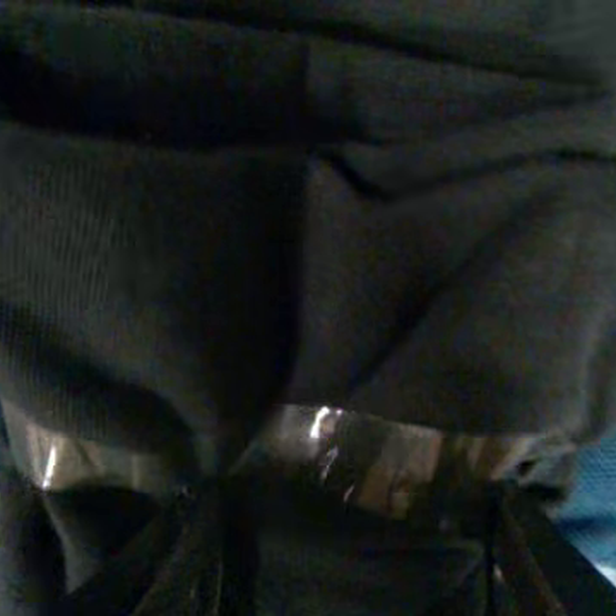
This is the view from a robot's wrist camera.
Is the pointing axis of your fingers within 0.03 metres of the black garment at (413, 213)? nope
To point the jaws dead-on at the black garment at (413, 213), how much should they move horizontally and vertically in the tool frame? 0.014 metres to the right, then 0.049 metres up
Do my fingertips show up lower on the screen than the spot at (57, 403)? yep
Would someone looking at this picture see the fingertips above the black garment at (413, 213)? nope
